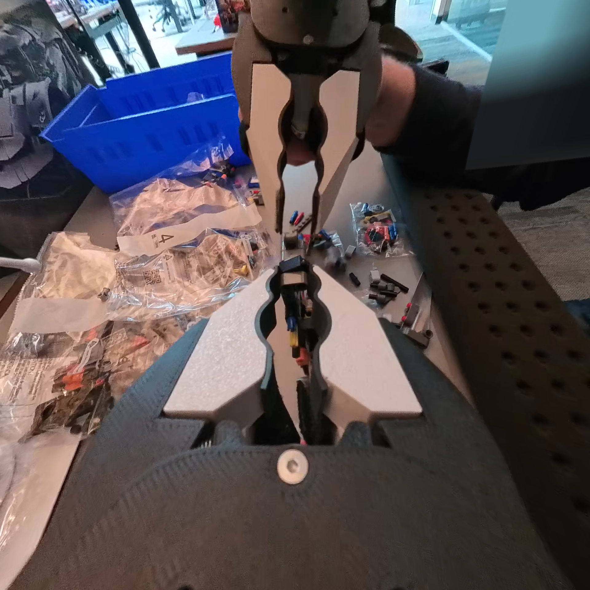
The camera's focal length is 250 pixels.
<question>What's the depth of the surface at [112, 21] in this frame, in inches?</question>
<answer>94 in</answer>
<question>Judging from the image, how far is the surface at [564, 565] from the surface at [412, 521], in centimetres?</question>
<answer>19 cm</answer>
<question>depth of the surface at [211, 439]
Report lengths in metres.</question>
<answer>0.06 m</answer>
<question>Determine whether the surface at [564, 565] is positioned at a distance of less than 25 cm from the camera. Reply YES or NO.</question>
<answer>YES</answer>
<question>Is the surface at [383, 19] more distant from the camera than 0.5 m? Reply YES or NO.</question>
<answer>YES</answer>
